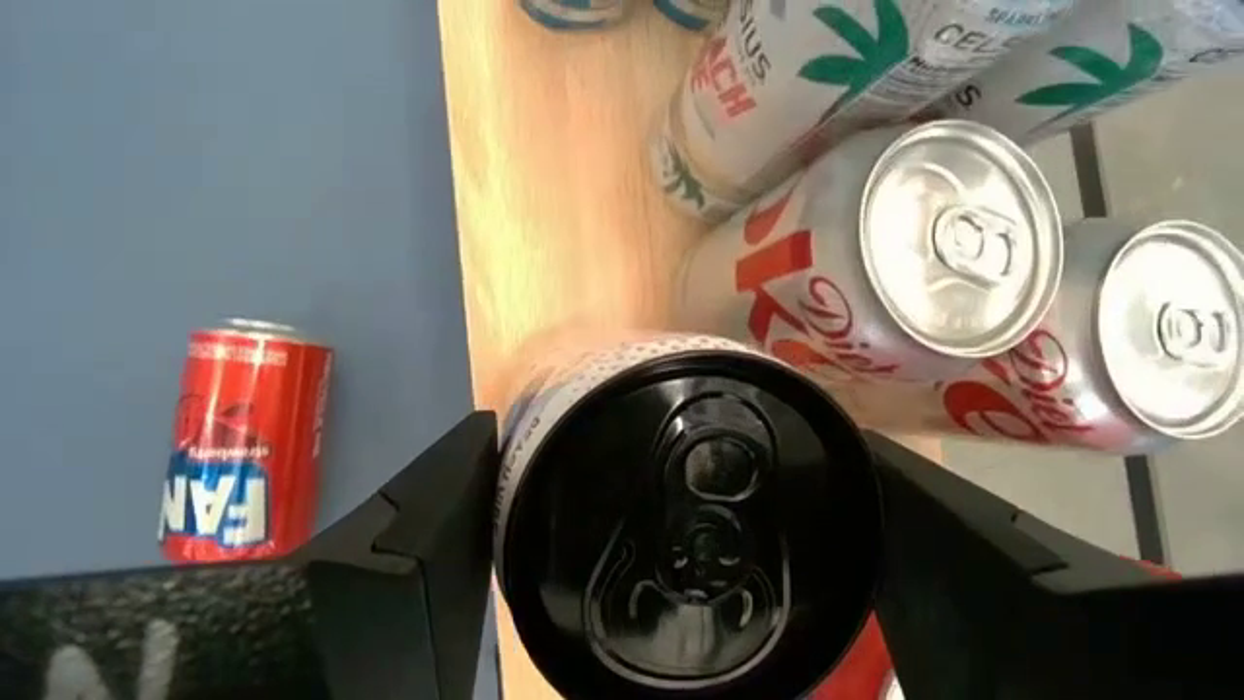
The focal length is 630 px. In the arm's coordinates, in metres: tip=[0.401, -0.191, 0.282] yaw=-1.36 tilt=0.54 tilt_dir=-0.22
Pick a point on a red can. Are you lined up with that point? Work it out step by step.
Red can: pixel (243, 475)
Spot straight below the gripper: (688, 460)
Offset right in the picture ≈ -0.140 m
Offset up in the picture ≈ -0.016 m
Picture right, in the arm's axes = (cos(yaw), sin(yaw)) = (cos(-1.36), sin(-1.36)) = (0.209, -0.978)
Picture up, in the arm's axes = (-sin(yaw), cos(yaw)) = (0.978, 0.209)
Move = offset right × picture right + offset up × picture up = -0.140 × (0.209, -0.978) + (-0.016) × (0.978, 0.209) = (-0.045, 0.134) m
New position = tip + move = (0.401, -0.191) + (-0.045, 0.134) = (0.356, -0.057) m
Distance to move = √((-0.045)² + 0.134²) = 0.141 m
Lined up (within 0.02 m)? 0.141 ≥ 0.02, so no
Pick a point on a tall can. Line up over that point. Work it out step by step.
Tall can: pixel (689, 551)
Spot straight below the gripper: (688, 460)
Offset right in the picture ≈ -0.008 m
Offset up in the picture ≈ -0.012 m
Picture right, in the arm's axes = (cos(yaw), sin(yaw)) = (cos(-1.36), sin(-1.36)) = (0.209, -0.978)
Picture up, in the arm's axes = (-sin(yaw), cos(yaw)) = (0.978, 0.209)
Move = offset right × picture right + offset up × picture up = -0.008 × (0.209, -0.978) + (-0.012) × (0.978, 0.209) = (-0.013, 0.005) m
New position = tip + move = (0.401, -0.191) + (-0.013, 0.005) = (0.388, -0.186) m
Distance to move = √((-0.013)² + 0.005²) = 0.014 m
Lined up before the move (within 0.02 m)? 0.014 < 0.02, so yes
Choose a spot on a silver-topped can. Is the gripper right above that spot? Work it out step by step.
Silver-topped can: pixel (883, 271)
Spot straight below the gripper: (688, 460)
Offset right in the picture ≈ 0.047 m
Offset up in the picture ≈ 0.040 m
Picture right, in the arm's axes = (cos(yaw), sin(yaw)) = (cos(-1.36), sin(-1.36)) = (0.209, -0.978)
Picture up, in the arm's axes = (-sin(yaw), cos(yaw)) = (0.978, 0.209)
Move = offset right × picture right + offset up × picture up = 0.047 × (0.209, -0.978) + 0.040 × (0.978, 0.209) = (0.049, -0.038) m
New position = tip + move = (0.401, -0.191) + (0.049, -0.038) = (0.450, -0.229) m
Distance to move = √(0.049² + (-0.038)²) = 0.062 m
Lined up (within 0.02 m)? 0.062 ≥ 0.02, so no
